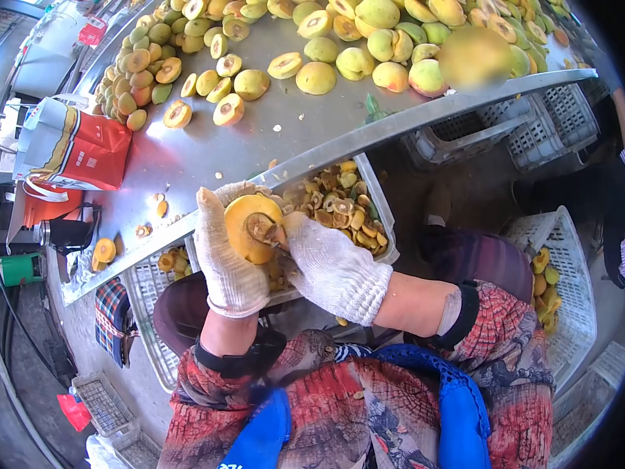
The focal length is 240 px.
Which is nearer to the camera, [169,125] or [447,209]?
[169,125]

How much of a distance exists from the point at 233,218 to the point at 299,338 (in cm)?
27.4

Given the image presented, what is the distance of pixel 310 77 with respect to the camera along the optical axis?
30.5 cm

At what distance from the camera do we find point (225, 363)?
8.89 inches

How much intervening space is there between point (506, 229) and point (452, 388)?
0.663m

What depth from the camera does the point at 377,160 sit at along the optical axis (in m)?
0.686

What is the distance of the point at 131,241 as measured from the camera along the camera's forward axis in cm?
43.2

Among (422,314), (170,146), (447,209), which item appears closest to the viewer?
(422,314)

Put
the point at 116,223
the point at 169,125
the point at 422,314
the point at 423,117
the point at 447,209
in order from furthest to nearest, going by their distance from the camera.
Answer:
the point at 447,209
the point at 116,223
the point at 169,125
the point at 423,117
the point at 422,314

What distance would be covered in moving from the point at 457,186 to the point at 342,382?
0.652 metres

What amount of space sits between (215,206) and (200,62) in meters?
0.474

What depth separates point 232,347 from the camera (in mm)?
225

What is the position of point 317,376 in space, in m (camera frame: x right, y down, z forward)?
(0.009, 0.165, 0.244)

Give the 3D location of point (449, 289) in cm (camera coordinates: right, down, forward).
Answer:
(14.0, 5.5, 21.1)

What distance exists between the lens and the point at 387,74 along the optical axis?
0.286 metres

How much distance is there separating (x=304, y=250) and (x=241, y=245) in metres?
0.061

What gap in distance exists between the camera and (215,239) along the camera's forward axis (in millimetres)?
187

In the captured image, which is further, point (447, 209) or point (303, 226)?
point (447, 209)

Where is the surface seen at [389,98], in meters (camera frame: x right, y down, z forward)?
(0.124, -0.207, 0.311)

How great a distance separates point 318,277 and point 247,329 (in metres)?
0.100

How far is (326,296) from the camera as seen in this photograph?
0.217 meters

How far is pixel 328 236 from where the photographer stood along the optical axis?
0.223 metres
